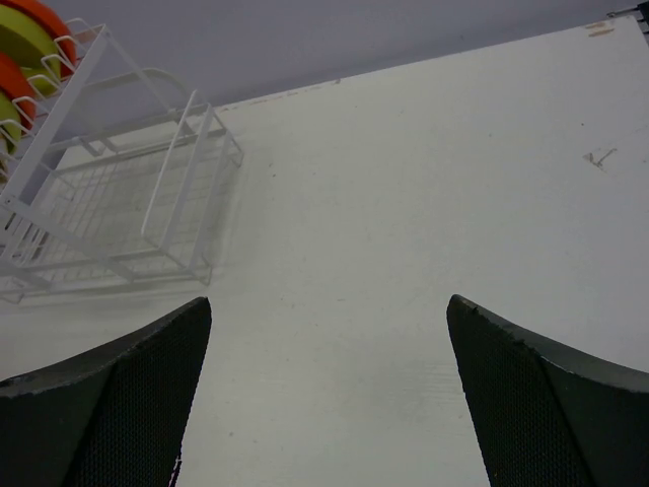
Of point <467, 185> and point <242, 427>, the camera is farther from point <467, 185>.
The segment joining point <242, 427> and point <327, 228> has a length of 26.4 centimetres.
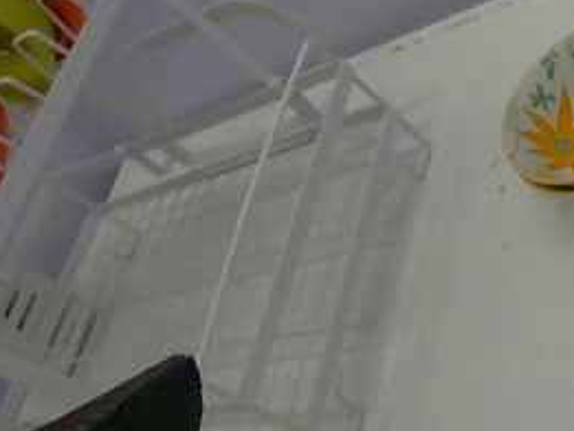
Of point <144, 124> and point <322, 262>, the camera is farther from point <144, 124>.
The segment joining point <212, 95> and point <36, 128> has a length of 46.2 centimetres.
